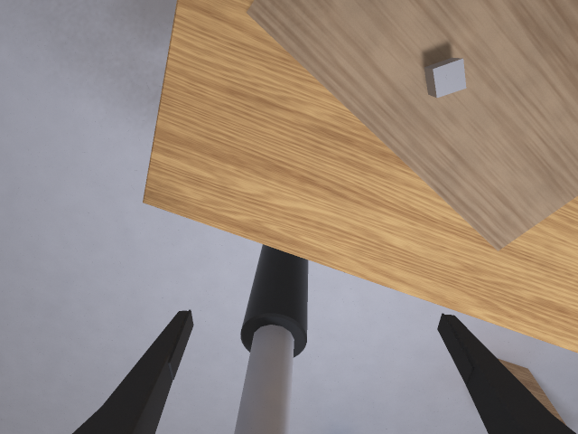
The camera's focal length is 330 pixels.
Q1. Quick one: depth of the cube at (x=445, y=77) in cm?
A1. 27.3

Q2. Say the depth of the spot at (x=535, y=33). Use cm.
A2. 27.5

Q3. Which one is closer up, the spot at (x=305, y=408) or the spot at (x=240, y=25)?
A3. spot at (x=240, y=25)

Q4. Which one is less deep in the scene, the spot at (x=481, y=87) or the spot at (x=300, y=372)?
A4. spot at (x=481, y=87)

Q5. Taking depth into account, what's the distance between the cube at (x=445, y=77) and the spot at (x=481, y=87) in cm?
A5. 5.0

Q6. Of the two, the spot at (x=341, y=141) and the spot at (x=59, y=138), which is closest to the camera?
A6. spot at (x=341, y=141)

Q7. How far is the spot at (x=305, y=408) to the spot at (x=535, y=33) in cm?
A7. 168.9

